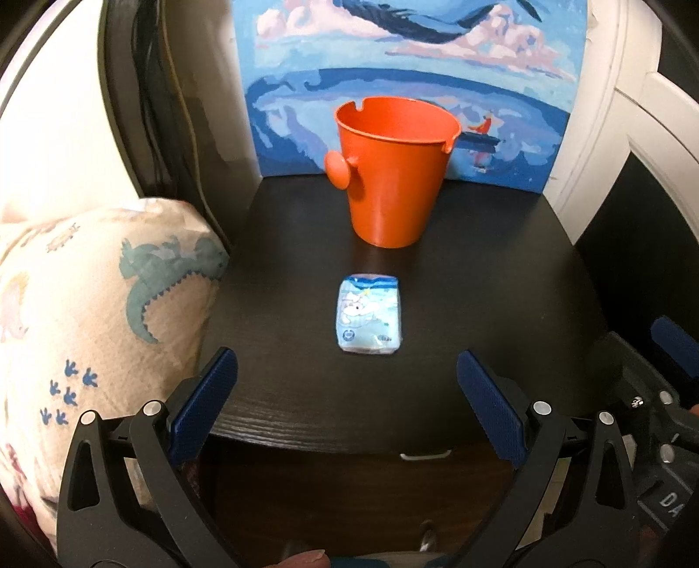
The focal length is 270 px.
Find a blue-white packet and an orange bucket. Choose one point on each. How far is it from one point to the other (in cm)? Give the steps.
Blue-white packet: at (367, 322), depth ≈ 24.8 cm
Orange bucket: at (396, 144), depth ≈ 18.9 cm
Difference across the image ≈ 14.6 cm
Depth difference = 24.8 - 18.9 = 5.9 cm
Straight-line distance = sqrt(difference across the image^2 + depth difference^2) = sqrt(14.6^2 + 5.9^2) = 15.7 cm
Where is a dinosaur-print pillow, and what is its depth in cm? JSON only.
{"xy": [147, 286], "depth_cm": 22.0}
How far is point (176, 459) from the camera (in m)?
0.053
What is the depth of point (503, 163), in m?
0.350
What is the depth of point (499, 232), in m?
0.327
